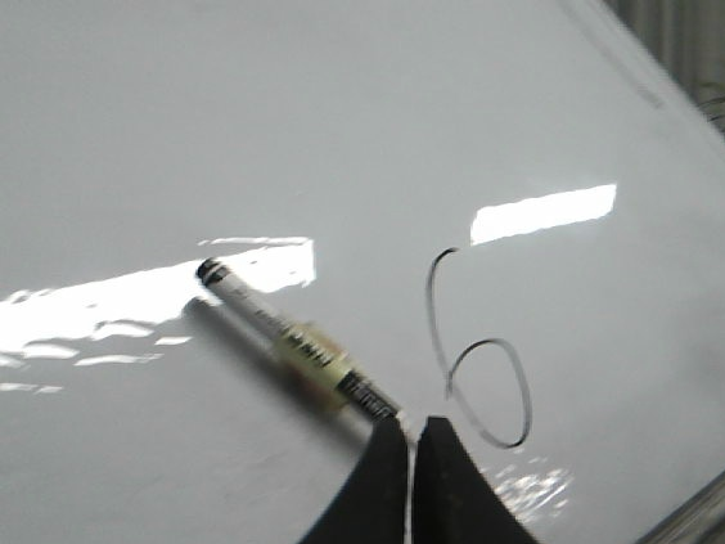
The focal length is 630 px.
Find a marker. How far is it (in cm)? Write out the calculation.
Location: (304, 347)
Opposite edges: (282, 359), (311, 325)
Apparent span = √((311 - 282)² + (359 - 325)²) = 45 px
Real span ≈ 1.9 cm
Distance = focal length × real span / apparent span = 630 × 1.9 / 45 = 26.6 cm
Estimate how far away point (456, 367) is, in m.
0.345
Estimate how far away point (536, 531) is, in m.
0.314
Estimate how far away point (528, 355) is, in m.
0.376
